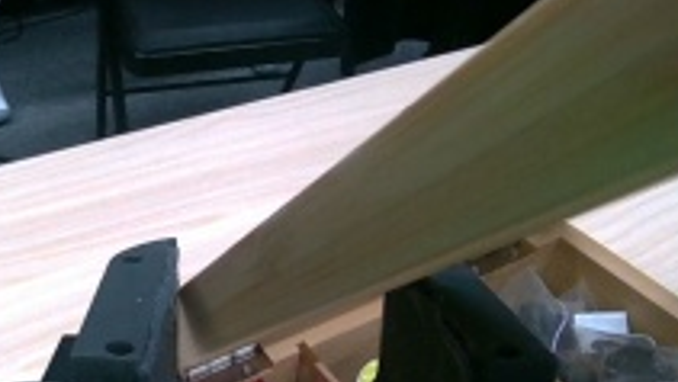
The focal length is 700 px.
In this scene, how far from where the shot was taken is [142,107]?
1.71 meters

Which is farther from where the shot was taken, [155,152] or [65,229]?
[155,152]

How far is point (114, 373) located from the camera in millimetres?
70

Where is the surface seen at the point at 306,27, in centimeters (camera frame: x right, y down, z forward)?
(-6.0, -27.3, 121.6)

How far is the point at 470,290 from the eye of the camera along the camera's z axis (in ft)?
0.30

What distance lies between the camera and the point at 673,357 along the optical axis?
0.931 feet

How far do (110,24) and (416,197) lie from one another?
1.20 m

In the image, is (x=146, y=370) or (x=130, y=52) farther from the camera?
(x=130, y=52)

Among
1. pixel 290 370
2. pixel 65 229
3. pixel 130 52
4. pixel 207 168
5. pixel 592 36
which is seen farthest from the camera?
pixel 130 52

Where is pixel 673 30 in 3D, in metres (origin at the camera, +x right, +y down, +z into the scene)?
(0.020, -0.010, 0.048)

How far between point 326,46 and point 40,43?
1176mm

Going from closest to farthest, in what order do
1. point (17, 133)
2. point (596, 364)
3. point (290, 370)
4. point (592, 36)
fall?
point (592, 36)
point (290, 370)
point (596, 364)
point (17, 133)

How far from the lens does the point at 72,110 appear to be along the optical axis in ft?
5.67

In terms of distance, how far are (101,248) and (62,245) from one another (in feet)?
0.07

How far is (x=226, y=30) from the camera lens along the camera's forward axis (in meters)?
1.16

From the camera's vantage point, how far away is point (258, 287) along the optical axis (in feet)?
0.29

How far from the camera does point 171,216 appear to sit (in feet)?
1.37

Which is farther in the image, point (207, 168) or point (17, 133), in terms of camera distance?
point (17, 133)

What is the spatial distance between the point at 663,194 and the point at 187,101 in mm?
1397

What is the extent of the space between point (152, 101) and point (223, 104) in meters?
0.18

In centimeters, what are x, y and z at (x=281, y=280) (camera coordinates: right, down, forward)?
(-0.7, 1.1, 8.5)

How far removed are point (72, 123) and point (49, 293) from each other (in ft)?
4.71

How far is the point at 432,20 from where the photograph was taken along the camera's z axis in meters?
1.83
